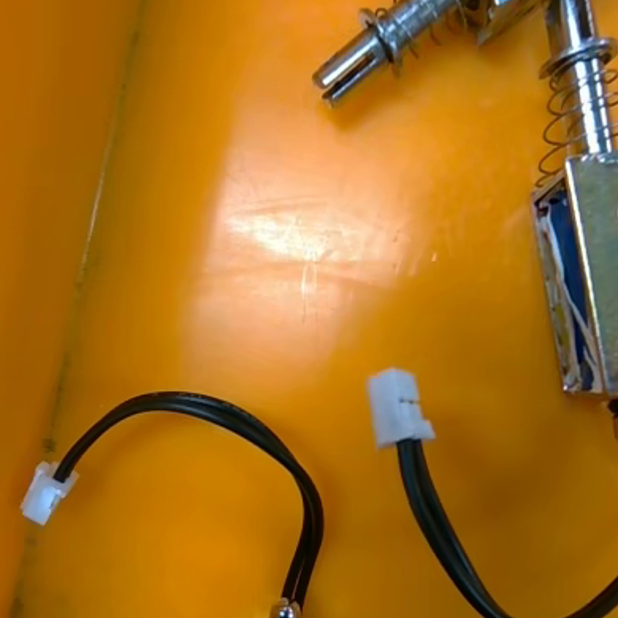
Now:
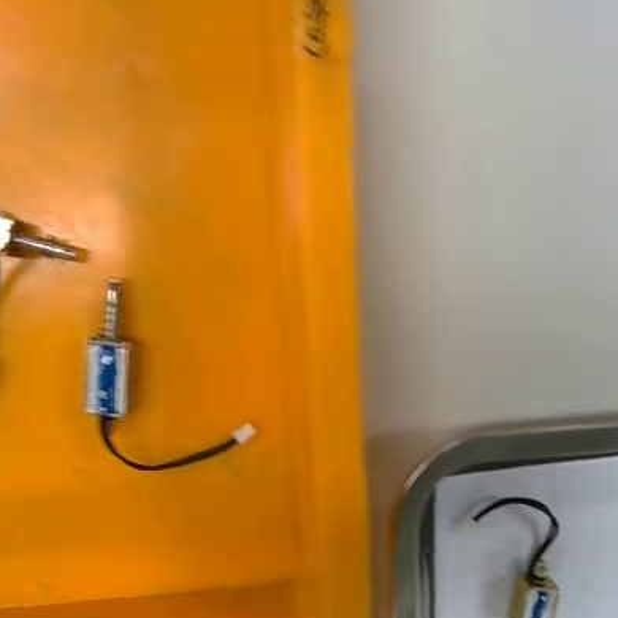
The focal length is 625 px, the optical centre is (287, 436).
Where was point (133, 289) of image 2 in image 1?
out of view
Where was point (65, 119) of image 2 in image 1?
out of view
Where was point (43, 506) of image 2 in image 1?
out of view
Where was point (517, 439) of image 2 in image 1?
out of view
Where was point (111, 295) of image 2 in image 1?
out of view
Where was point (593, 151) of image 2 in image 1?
out of view
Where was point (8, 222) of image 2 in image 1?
out of view
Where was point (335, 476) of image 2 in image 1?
out of view
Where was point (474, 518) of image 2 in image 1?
out of view
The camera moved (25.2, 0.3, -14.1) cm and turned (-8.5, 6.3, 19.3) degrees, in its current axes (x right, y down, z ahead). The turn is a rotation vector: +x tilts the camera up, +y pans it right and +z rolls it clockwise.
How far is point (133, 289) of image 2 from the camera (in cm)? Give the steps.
In image 1: out of view, so can't triangulate
Estimated depth: about 24.5 cm
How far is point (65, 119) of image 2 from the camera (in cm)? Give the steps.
In image 1: out of view, so can't triangulate
Estimated depth: about 22.7 cm
